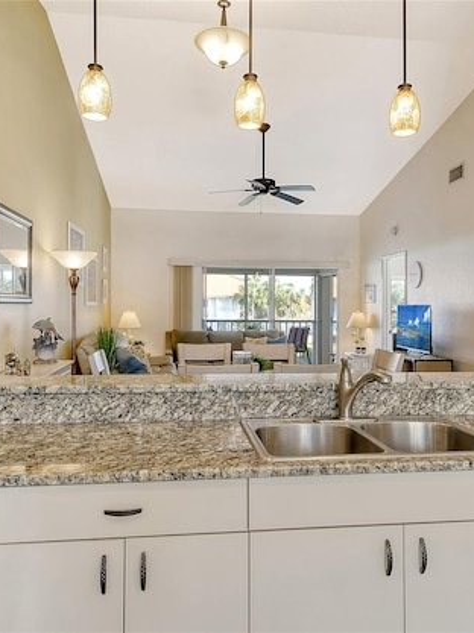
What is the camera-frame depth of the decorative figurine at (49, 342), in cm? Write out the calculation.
Opposite edges: (48, 317), (48, 362)
Physical size across the line of sight ≈ 30.0 cm
Size in the image = 362 - 317 = 45 px
Focal length ≈ 500 px
Depth = focal length × physical size / size in the image = 500 × 30.0 / 45 = 333.3 cm
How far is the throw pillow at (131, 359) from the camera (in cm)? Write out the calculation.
Opposite edges: (116, 365), (147, 365)
Physical size across the line of sight ≈ 27.5 cm
Size in the image = 147 - 116 = 31 px
Depth = focal length × physical size / size in the image = 500 × 27.5 / 31 = 443.5 cm
